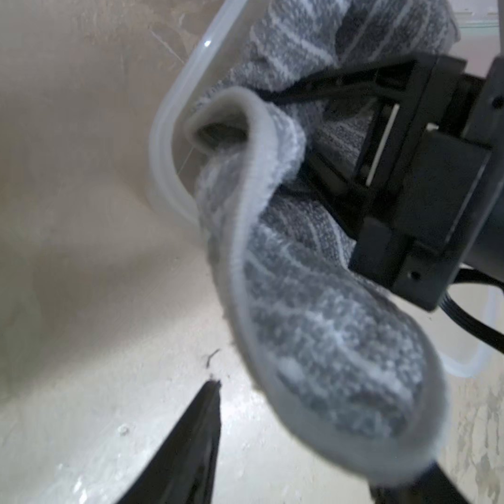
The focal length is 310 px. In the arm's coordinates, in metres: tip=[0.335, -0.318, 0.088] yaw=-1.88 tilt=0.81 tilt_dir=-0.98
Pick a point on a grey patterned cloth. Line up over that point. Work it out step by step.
Grey patterned cloth: pixel (375, 372)
Going straight down, the gripper lands at: (216, 344)
Gap right in the image ≈ -0.004 m
Gap up in the image ≈ 0.016 m (measured parallel to the ground, though from here the point appears below the landing spot)
Image right, in the arm's axes = (cos(yaw), sin(yaw)) = (cos(-1.88), sin(-1.88)) = (-0.304, -0.953)
Image up, in the arm's axes = (-sin(yaw), cos(yaw)) = (0.953, -0.304)
Move = gap right × image right + gap up × image up = -0.004 × (-0.304, -0.953) + 0.016 × (0.953, -0.304) = (0.016, -0.001) m
Target = tip + move = (0.335, -0.318) + (0.016, -0.001) = (0.351, -0.319) m
Distance to move = √(0.016² + (-0.001)²) = 0.016 m
Lined up before the move (within 0.02 m)? 0.016 < 0.02, so yes
